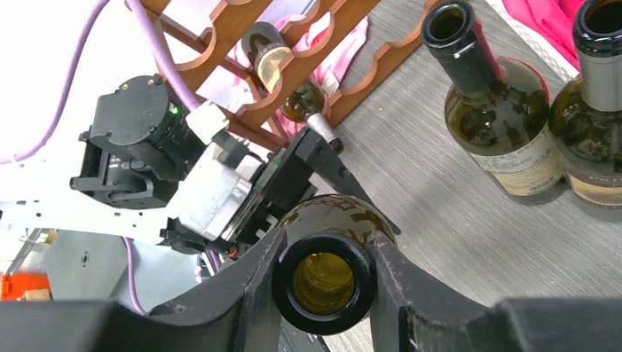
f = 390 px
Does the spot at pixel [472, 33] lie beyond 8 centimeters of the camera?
yes
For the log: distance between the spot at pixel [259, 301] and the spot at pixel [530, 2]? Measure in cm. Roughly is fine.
roughly 42 centimeters
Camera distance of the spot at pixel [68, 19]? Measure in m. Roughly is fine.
roughly 0.66 meters
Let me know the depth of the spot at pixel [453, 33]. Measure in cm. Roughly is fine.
roughly 21 centimeters
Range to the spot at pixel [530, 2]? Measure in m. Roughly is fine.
roughly 0.38 meters
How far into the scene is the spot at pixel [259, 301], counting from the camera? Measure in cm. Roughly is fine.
roughly 9 centimeters
